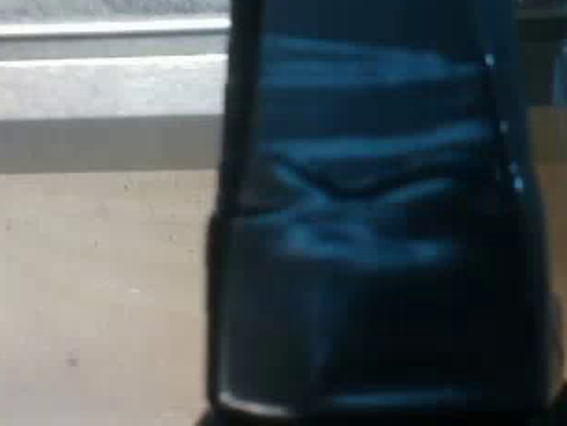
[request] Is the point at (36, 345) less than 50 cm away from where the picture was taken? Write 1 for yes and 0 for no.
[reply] 1
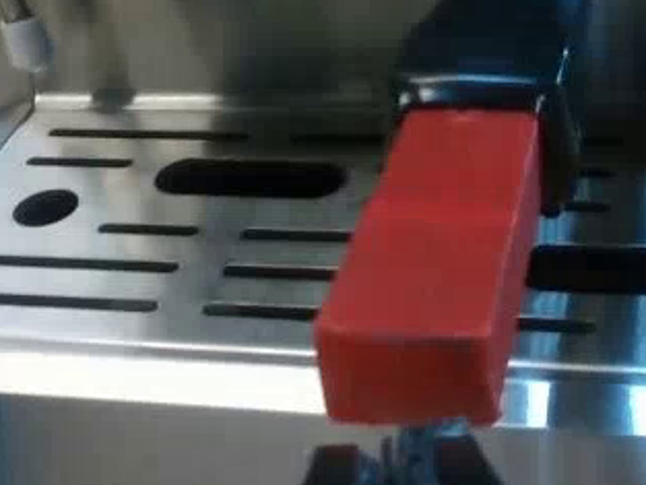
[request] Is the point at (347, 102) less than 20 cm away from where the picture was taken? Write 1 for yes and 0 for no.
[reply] 0
